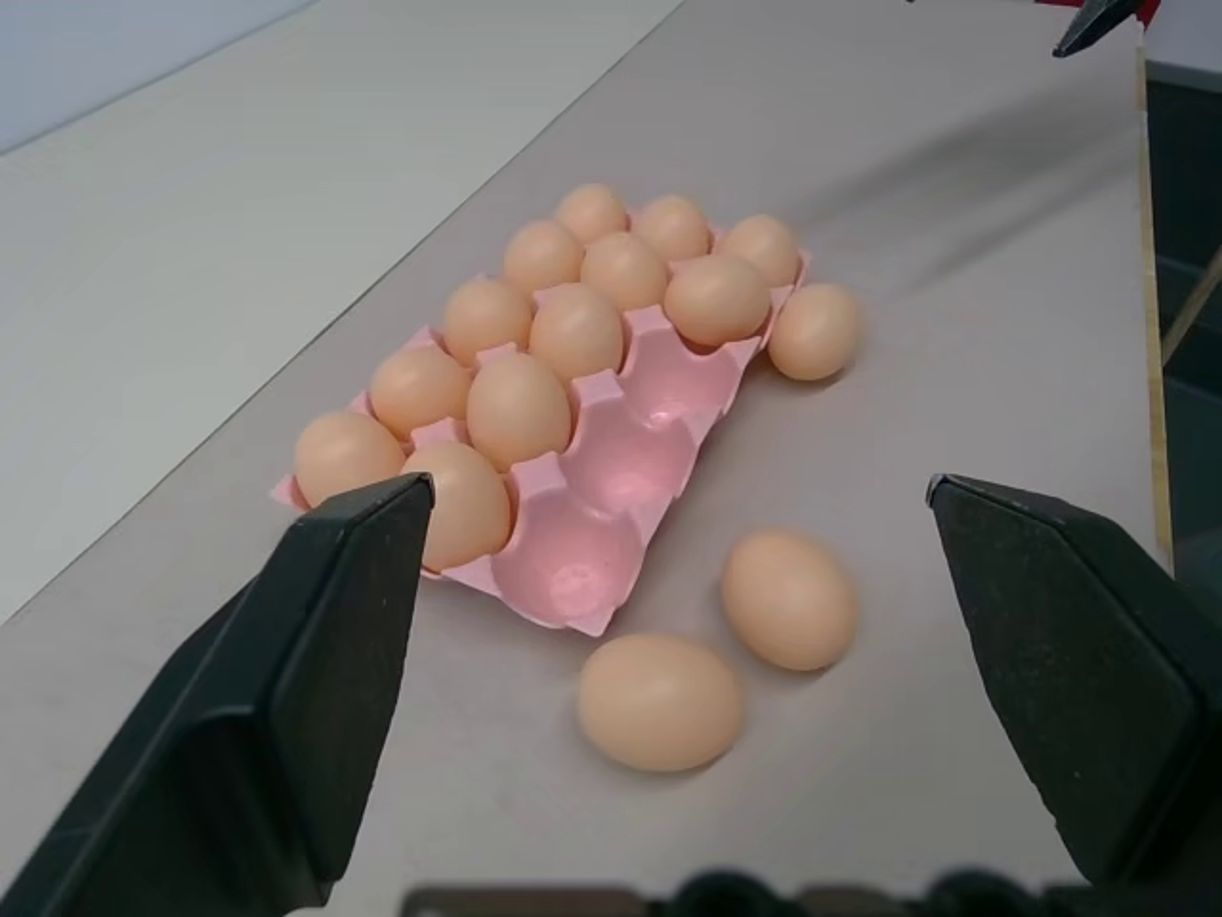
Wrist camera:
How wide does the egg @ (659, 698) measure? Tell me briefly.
Measured across, the egg @ (659, 698) comes to 0.047 m.
